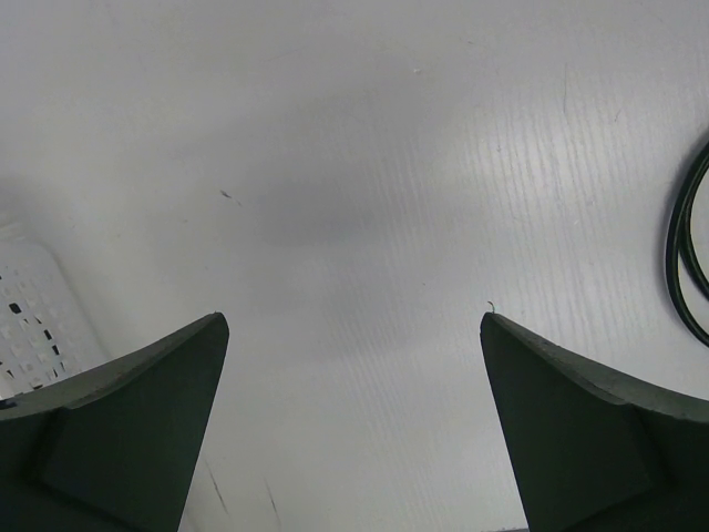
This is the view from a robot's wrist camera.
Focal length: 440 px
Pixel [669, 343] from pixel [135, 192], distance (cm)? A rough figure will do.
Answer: 35 cm.
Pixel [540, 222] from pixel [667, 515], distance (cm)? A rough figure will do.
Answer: 20 cm.
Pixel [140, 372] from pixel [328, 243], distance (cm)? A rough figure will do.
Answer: 19 cm.
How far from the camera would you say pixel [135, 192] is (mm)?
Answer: 288 mm.
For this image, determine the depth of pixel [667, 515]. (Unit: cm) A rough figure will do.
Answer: 6 cm.
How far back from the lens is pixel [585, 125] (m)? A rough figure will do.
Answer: 0.23 m.
